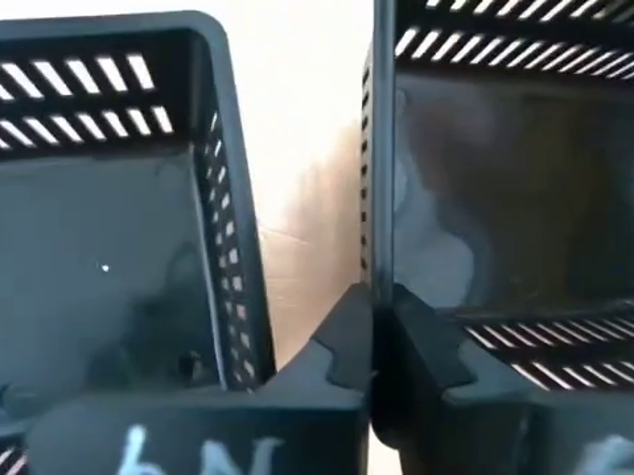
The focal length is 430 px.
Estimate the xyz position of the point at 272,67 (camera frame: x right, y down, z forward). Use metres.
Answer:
(-0.015, -0.058, 0.147)

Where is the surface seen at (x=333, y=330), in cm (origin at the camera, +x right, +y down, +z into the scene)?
(0.3, 1.7, 7.9)

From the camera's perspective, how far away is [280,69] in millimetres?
148

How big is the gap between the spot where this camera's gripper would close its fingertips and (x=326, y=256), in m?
0.038

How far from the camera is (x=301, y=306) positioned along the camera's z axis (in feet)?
0.460

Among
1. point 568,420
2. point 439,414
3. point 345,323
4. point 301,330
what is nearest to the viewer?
point 568,420

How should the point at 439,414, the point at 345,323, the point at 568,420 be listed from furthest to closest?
the point at 345,323 → the point at 439,414 → the point at 568,420

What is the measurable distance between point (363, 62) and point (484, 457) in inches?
5.38

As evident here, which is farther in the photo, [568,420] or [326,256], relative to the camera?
[326,256]

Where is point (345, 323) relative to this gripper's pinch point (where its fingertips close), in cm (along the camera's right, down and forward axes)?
(-0.9, -0.2, -2.7)

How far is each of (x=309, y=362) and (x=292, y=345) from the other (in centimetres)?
7.4

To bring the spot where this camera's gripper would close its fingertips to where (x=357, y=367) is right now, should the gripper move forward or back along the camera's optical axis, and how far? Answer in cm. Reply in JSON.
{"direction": "back", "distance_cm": 4.3}

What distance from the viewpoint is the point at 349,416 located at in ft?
0.111

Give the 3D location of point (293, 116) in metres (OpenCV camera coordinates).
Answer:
(-0.008, -0.041, 0.147)

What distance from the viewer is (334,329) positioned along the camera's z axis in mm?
80

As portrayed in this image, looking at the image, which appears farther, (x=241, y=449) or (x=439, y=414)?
(x=439, y=414)

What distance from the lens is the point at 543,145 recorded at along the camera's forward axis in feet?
0.549

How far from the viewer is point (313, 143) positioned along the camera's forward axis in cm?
14.7

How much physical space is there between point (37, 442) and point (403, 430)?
6.0 cm

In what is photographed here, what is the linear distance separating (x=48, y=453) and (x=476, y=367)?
5.5 cm

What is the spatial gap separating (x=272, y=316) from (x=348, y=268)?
0.029 metres

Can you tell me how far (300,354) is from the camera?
0.070 meters

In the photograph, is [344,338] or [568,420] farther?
[344,338]

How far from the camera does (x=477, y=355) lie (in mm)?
69

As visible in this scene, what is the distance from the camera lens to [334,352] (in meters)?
0.070
